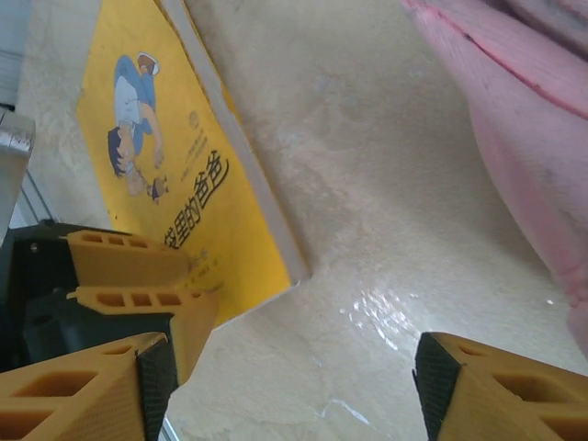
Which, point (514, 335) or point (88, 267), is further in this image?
point (88, 267)

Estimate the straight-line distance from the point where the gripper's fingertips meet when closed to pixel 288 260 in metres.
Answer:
0.075

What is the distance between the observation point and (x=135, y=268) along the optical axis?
0.197 metres

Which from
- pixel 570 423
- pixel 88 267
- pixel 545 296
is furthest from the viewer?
pixel 88 267

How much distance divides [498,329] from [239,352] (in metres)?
0.138

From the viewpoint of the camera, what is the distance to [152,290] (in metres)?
0.155

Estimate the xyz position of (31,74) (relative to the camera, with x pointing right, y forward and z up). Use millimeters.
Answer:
(-286, 394, 157)

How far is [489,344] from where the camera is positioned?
127 millimetres

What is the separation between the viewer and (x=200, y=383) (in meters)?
0.234

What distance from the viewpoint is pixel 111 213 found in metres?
0.289

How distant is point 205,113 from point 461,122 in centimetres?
13.0

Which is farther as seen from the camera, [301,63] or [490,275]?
[301,63]

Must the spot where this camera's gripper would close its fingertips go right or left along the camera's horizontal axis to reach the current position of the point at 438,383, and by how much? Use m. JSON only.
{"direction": "right", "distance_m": 0.032}

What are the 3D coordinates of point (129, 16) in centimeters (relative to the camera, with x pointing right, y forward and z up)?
(-11.3, 24.9, 14.1)

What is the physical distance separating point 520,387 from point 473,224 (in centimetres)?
6.7

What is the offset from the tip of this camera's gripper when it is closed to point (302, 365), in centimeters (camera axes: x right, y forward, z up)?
(0.5, 8.6, -3.9)

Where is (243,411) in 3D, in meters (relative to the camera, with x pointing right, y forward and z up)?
(-0.029, 0.210, -0.113)

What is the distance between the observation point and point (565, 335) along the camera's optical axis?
0.370 feet

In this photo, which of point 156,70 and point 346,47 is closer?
point 346,47

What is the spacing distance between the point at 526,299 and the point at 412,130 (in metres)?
0.071

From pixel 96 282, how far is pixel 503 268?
186 millimetres

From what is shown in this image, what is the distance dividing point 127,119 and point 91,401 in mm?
241

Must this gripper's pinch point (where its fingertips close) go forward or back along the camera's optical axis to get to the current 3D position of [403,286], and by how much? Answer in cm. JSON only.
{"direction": "forward", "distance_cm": 5.1}

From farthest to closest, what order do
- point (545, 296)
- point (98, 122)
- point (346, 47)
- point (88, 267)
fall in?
1. point (98, 122)
2. point (88, 267)
3. point (346, 47)
4. point (545, 296)

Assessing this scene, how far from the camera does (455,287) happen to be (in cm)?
13.3

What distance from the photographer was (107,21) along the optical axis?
27.4 cm

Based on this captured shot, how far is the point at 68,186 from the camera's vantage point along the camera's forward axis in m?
0.349
